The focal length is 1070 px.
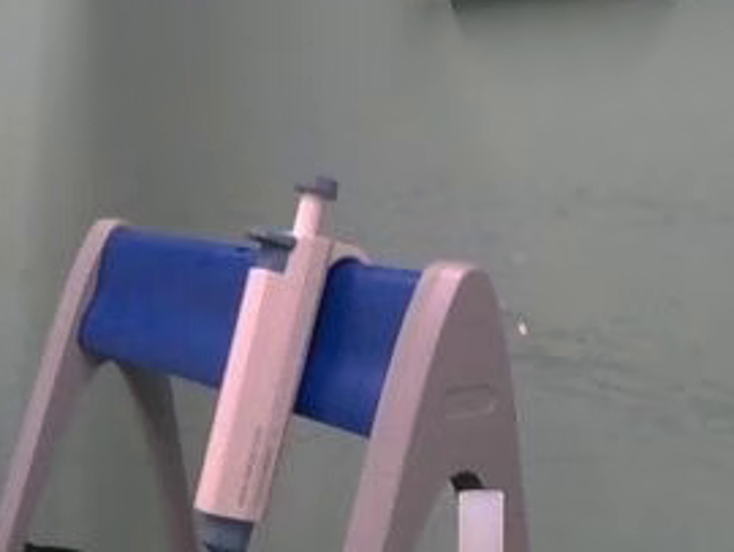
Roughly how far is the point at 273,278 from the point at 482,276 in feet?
0.284

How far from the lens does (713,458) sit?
72.8 centimetres

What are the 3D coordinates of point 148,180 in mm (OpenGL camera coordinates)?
(-255, 110, -1274)

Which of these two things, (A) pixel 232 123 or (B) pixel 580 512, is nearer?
(B) pixel 580 512

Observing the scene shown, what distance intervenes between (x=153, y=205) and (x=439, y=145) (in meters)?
0.465

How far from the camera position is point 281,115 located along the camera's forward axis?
1081mm

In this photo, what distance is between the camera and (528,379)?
850 mm

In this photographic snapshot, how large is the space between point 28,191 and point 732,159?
1.071m

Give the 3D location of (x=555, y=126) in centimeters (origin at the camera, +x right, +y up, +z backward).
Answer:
(14.6, 11.5, -82.7)

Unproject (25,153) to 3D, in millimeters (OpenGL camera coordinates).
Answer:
(-472, 168, -1516)

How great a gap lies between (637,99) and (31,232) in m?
0.992

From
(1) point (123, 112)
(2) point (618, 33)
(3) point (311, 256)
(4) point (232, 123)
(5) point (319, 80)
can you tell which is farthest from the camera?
(1) point (123, 112)

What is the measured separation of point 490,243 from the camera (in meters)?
0.878

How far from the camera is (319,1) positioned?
40.65 inches

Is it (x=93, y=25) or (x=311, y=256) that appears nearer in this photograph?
(x=311, y=256)

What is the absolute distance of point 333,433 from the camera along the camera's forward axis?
1015mm

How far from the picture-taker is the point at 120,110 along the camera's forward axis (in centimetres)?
131.8

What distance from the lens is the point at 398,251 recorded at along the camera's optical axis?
37.77 inches

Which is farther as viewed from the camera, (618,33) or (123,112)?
(123,112)

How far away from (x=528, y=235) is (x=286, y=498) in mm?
395

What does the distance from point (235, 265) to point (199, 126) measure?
70.3cm

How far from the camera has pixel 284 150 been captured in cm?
107.9

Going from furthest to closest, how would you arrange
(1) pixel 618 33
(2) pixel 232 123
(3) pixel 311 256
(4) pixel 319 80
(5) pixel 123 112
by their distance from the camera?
1. (5) pixel 123 112
2. (2) pixel 232 123
3. (4) pixel 319 80
4. (1) pixel 618 33
5. (3) pixel 311 256
